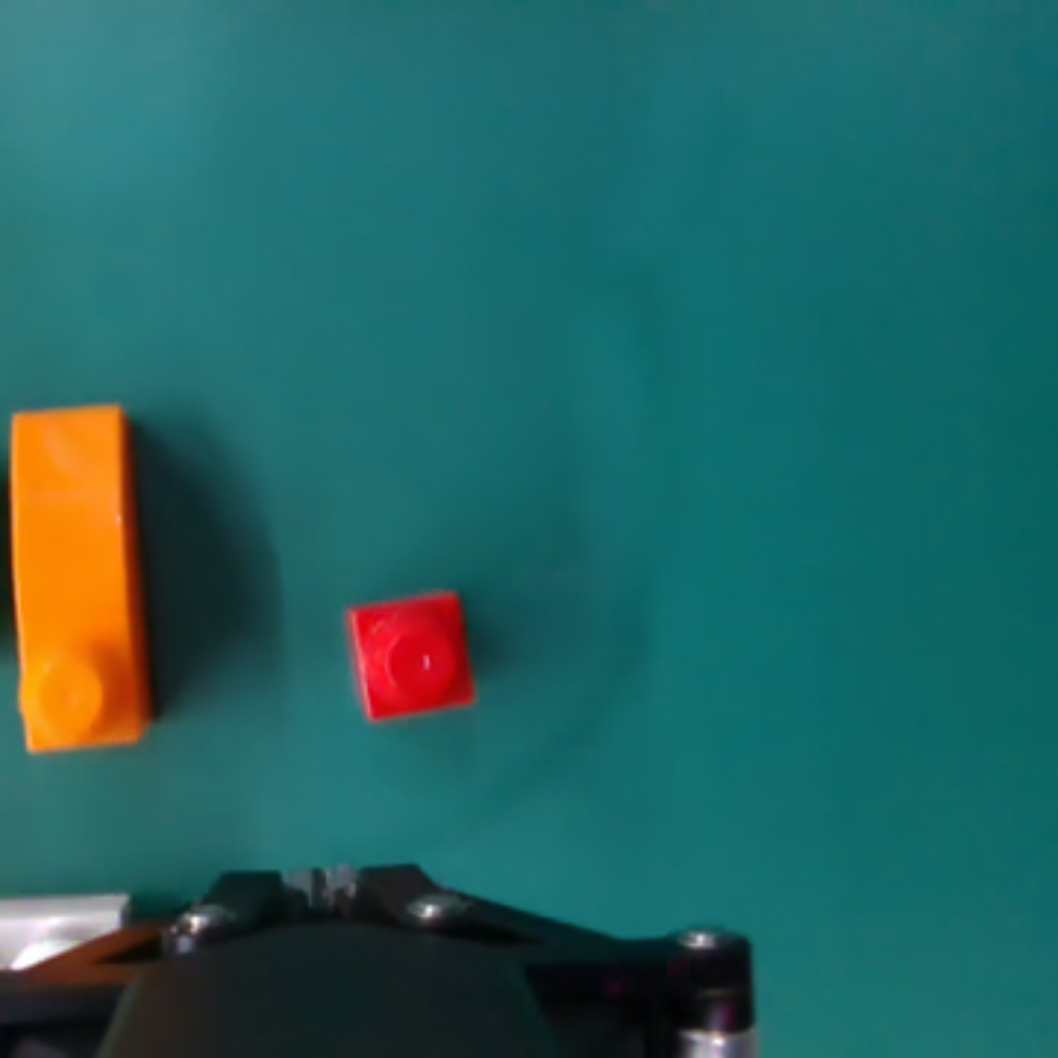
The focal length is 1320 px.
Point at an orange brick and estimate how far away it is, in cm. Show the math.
Position in the image: (74, 509)
Edges: (63, 412), (88, 743)
Span in the image = √((88 - 63)² + (743 - 412)²) = 332 px
Physical span ≈ 9.8 cm
Distance from the camera = focal length · physical span / span in the image = 1320 · 9.8 / 332 = 39.0 cm
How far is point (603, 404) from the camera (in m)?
0.42
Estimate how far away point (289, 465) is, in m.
0.41
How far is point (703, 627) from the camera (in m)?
0.42
